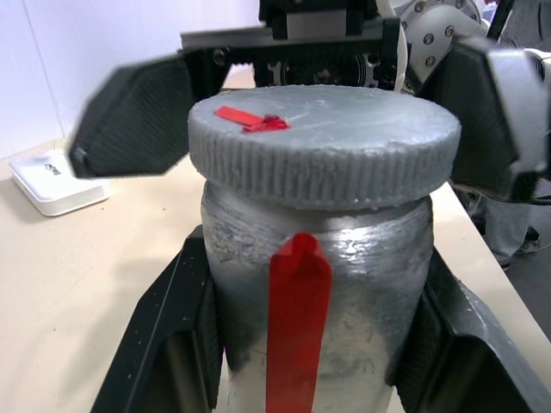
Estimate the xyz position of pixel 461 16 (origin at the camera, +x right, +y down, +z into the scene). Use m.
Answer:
(0.101, -0.103, 0.180)

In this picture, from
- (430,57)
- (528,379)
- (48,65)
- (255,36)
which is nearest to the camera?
(528,379)

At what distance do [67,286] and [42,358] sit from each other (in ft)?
0.198

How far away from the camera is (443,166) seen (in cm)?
5.5

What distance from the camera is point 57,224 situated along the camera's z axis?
0.321 m

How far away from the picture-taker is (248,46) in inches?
4.22

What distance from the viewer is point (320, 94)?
0.075m

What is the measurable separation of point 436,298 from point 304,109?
1.70 inches

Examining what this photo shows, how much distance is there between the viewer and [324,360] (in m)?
0.062

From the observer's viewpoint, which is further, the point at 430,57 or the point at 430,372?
the point at 430,57

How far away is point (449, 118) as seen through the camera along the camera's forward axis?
6.1cm

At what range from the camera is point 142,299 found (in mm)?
64

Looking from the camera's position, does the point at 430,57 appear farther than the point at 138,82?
Yes

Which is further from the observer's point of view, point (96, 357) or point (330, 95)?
point (96, 357)

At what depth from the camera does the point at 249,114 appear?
0.201ft

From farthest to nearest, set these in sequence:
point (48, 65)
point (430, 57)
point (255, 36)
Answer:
1. point (48, 65)
2. point (430, 57)
3. point (255, 36)

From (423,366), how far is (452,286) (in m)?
0.016

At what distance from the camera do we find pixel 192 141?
61 mm

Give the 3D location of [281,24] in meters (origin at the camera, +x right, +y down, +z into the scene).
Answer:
(0.002, -0.057, 0.104)

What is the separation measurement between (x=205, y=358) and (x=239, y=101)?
50 millimetres

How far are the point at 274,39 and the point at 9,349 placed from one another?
243 millimetres

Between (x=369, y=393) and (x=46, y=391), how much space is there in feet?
0.665

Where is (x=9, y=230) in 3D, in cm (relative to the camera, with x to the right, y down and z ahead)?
(-24.7, 2.1, 31.0)
